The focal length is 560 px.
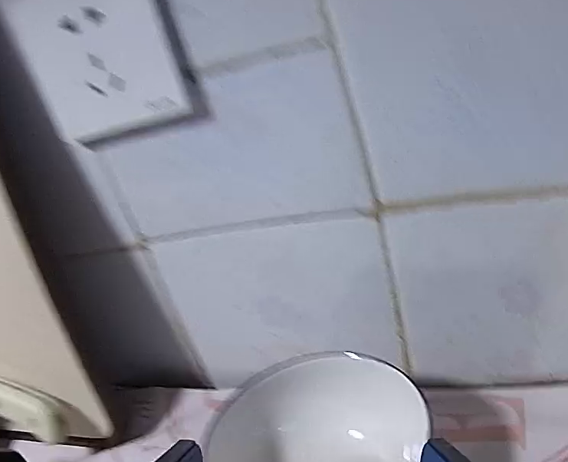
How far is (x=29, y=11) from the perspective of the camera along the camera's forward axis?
27.8 cm

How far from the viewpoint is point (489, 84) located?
24.8cm

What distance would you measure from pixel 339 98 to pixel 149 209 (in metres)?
0.136

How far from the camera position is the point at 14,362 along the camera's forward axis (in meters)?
0.370

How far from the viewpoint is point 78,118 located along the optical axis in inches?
12.08

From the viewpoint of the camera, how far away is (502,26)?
23.2 centimetres

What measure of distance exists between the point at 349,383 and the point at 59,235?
21.6 cm

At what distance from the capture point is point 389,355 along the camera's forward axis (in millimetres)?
351

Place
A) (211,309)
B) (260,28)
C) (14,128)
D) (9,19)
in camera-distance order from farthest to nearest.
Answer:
(211,309) → (14,128) → (9,19) → (260,28)

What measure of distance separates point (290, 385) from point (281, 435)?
30mm

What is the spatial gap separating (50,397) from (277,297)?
18.1 centimetres

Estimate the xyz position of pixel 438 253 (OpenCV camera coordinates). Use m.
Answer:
(0.084, 0.011, 0.304)

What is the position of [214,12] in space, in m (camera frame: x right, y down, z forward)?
(-0.034, -0.107, 0.263)

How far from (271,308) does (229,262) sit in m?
0.040

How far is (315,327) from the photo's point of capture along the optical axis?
0.356 metres

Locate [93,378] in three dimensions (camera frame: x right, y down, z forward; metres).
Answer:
(-0.128, 0.095, 0.358)

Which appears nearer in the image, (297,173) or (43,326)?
(297,173)

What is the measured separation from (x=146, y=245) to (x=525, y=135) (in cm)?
23.2

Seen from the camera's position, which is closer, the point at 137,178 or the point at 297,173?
the point at 297,173

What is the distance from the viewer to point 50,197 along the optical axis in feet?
1.155

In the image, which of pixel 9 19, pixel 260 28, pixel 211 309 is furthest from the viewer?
pixel 211 309

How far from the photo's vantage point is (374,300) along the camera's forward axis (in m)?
0.333

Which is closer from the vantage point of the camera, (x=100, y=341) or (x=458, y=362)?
(x=458, y=362)
